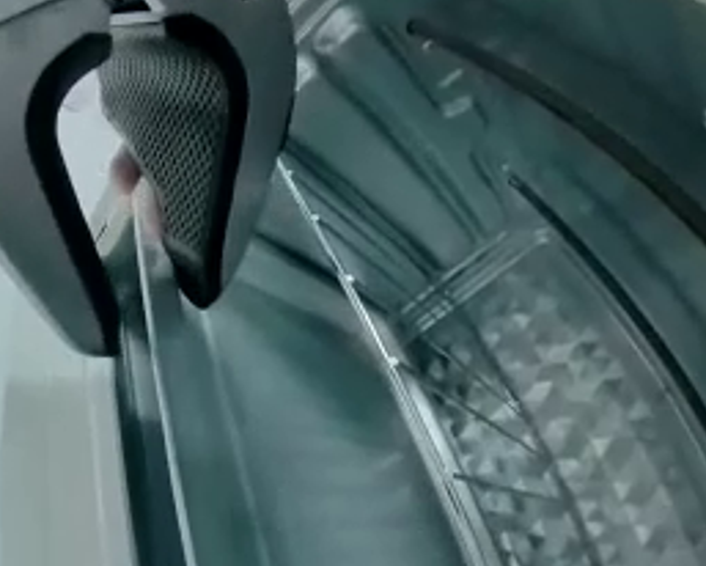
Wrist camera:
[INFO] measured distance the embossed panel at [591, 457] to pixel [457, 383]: 0.11 metres.
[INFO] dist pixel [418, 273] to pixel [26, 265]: 0.28 metres.
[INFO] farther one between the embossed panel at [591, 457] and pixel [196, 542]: The embossed panel at [591, 457].
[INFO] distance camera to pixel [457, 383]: 0.33 metres.
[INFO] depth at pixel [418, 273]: 0.33 metres.
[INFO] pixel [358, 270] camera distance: 0.30 metres.
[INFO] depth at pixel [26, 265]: 0.09 metres.
